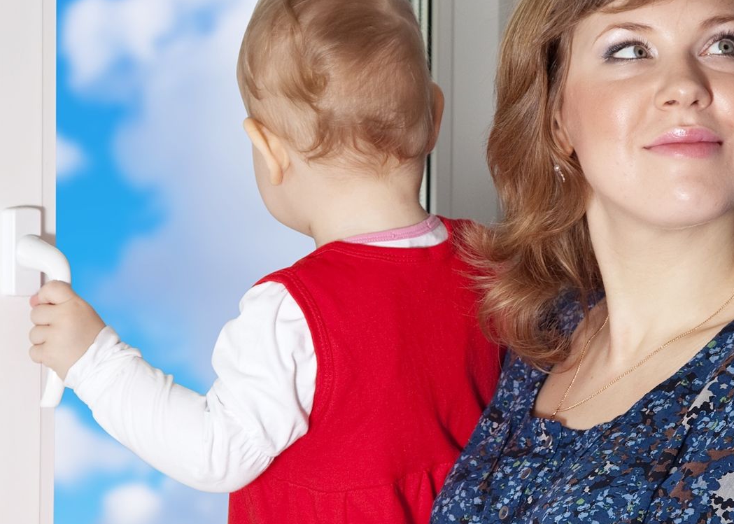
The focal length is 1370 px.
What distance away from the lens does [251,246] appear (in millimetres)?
1698

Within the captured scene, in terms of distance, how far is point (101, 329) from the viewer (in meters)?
1.39

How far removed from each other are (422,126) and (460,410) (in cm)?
31

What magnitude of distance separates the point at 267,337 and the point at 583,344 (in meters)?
0.35

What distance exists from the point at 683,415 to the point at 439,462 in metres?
0.37

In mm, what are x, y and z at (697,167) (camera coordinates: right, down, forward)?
(309, -89, 1257)

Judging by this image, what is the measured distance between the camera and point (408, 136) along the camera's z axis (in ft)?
4.66

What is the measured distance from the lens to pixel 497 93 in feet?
5.06

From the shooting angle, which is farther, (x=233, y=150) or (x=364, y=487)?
(x=233, y=150)

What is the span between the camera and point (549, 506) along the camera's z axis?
117 cm

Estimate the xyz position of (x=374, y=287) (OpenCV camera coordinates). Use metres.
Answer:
(0.01, 0.03, 1.39)

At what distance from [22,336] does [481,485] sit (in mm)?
495

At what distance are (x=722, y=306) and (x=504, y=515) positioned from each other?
0.30m

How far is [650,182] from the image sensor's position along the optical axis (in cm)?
127

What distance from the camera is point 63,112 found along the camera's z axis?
1516 millimetres

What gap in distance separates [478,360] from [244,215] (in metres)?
0.36

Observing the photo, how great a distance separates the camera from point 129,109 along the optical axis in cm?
158

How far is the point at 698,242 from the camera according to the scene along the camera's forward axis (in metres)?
1.31

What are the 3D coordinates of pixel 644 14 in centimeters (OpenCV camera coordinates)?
(27, -24, 133)

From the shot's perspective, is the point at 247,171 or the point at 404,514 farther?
the point at 247,171
